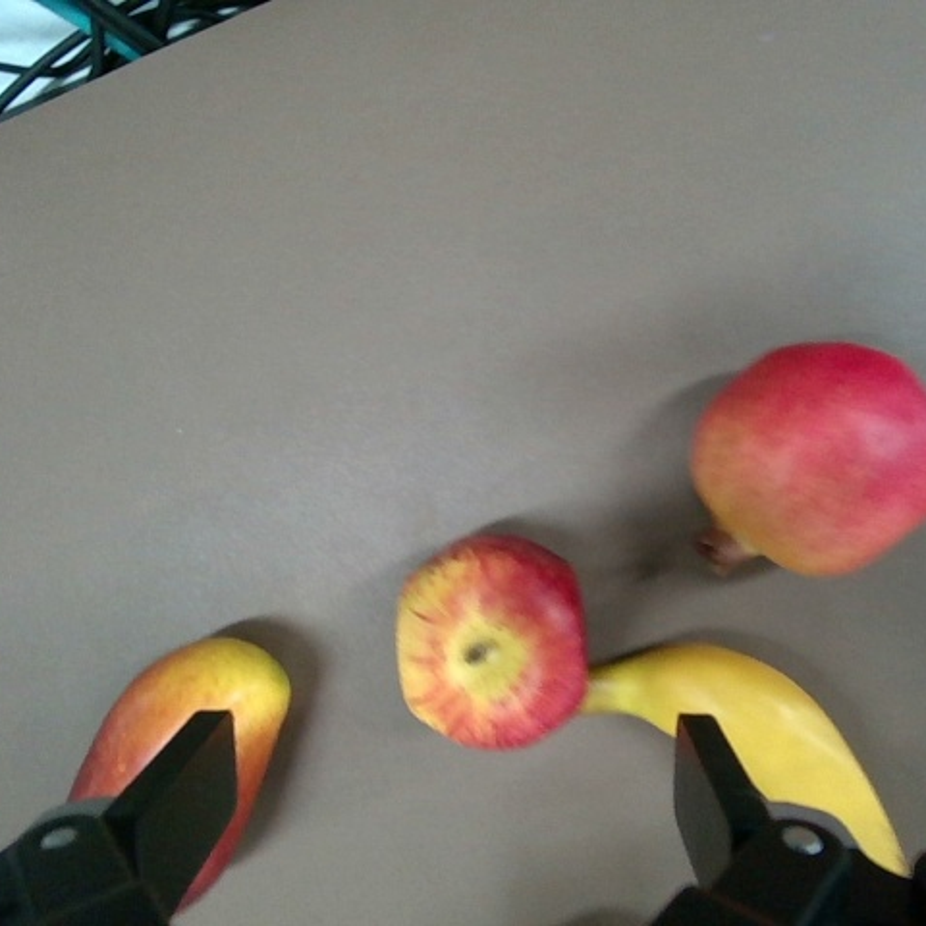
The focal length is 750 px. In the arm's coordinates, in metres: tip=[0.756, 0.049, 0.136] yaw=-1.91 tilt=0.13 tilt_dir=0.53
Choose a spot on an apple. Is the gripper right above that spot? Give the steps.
Apple: at (489, 612)
Spot straight below the gripper: (492, 667)
Gap right in the picture ≈ 0.000 m
Gap up in the picture ≈ 0.017 m
Picture right, in the arm's axes = (cos(yaw), sin(yaw)) = (cos(-1.91), sin(-1.91)) = (-0.333, -0.943)
Picture up, in the arm's axes = (-sin(yaw), cos(yaw)) = (0.943, -0.333)
Move = gap right × picture right + gap up × picture up = 0.000 × (-0.333, -0.943) + 0.017 × (0.943, -0.333) = (0.016, -0.006) m
Goal = tip + move = (0.756, 0.049) + (0.016, -0.006) = (0.772, 0.043) m
Distance to move = √(0.016² + (-0.006)²) = 0.017 m
Lined up (within 0.02 m)? 0.017 < 0.02, so yes
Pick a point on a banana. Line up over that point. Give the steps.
Banana: at (797, 761)
Spot straight below the gripper: (492, 667)
Gap right in the picture ≈ 0.101 m
Gap up in the picture ≈ -0.041 m
Picture right, in the arm's axes = (cos(yaw), sin(yaw)) = (cos(-1.91), sin(-1.91)) = (-0.333, -0.943)
Picture up, in the arm's axes = (-sin(yaw), cos(yaw)) = (0.943, -0.333)
Move = gap right × picture right + gap up × picture up = 0.101 × (-0.333, -0.943) + (-0.041) × (0.943, -0.333) = (-0.072, -0.082) m
Goal = tip + move = (0.756, 0.049) + (-0.072, -0.082) = (0.684, -0.033) m
Distance to move = √((-0.072)² + (-0.082)²) = 0.109 m
Lined up before the move (within 0.02 m)? 0.109 ≥ 0.02, so no
